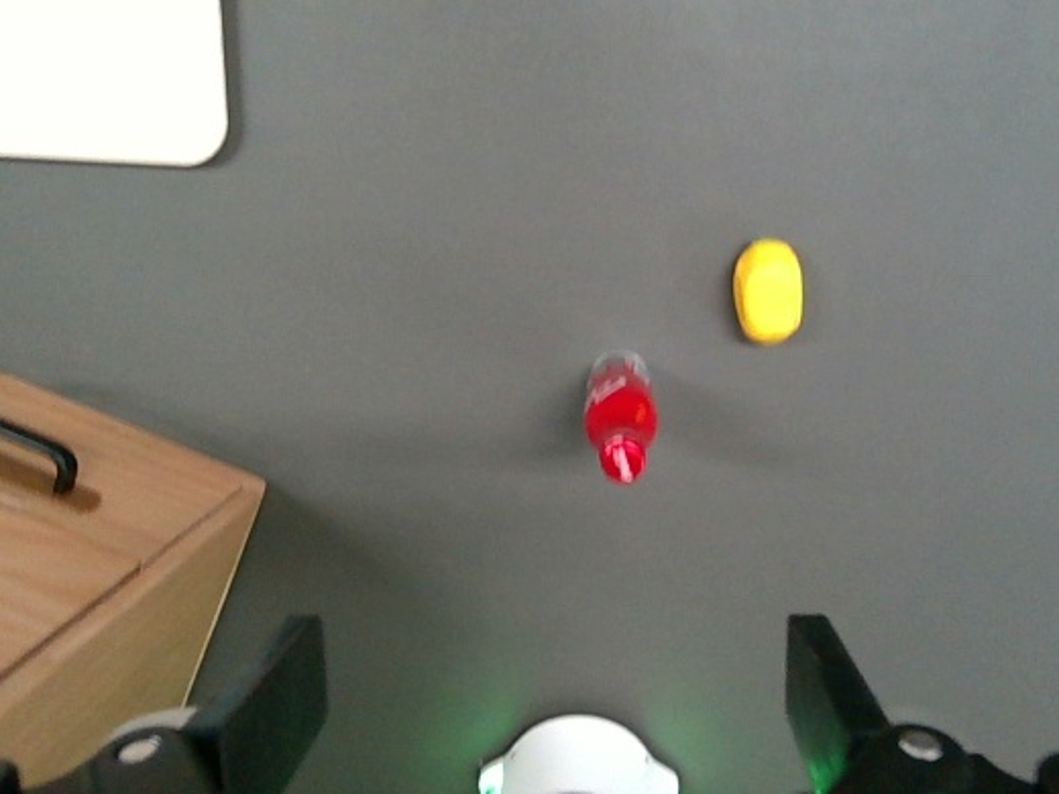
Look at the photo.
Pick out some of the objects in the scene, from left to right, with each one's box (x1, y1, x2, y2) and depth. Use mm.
- red bottle: [584, 352, 658, 485]; 525 mm
- yellow oval object: [733, 238, 804, 344]; 600 mm

